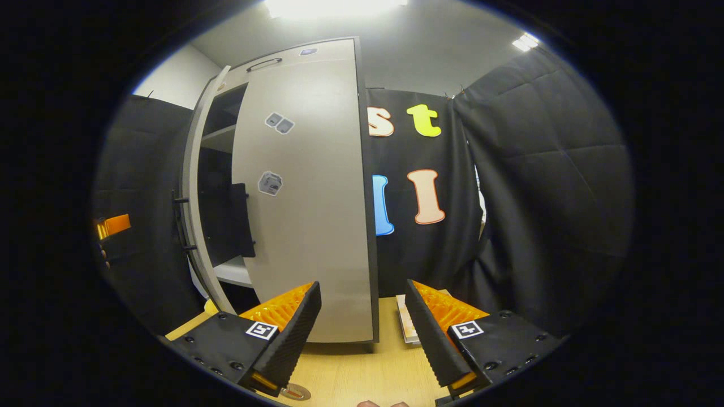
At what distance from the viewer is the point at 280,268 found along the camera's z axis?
30.9 centimetres

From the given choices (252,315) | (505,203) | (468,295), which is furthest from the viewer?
(468,295)

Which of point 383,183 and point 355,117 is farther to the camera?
point 383,183

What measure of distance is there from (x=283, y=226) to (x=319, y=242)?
7.4cm

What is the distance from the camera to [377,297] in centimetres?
34.8

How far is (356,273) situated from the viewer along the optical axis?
334 millimetres

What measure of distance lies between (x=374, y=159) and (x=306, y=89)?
62.7cm

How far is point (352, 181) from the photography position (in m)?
0.314

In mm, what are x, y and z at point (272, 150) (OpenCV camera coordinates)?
(-162, -117, 280)

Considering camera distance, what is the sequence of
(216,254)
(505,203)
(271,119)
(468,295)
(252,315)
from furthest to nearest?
(468,295) → (505,203) → (216,254) → (271,119) → (252,315)

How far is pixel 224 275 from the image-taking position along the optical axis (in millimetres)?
367

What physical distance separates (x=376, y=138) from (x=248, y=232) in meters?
0.827

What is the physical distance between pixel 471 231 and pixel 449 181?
350mm

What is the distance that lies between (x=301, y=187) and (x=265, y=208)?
81mm

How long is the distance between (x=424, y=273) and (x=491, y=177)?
2.271 feet

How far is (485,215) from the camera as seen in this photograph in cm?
87.0

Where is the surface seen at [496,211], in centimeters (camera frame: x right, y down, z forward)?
(67.7, 2.2, 73.0)

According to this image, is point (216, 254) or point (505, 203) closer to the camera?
point (216, 254)

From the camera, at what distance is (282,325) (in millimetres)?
74

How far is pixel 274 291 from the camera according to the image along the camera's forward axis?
0.315m

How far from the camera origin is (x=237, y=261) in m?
0.465

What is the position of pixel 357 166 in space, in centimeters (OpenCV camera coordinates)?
(-1.0, -8.4, 31.3)
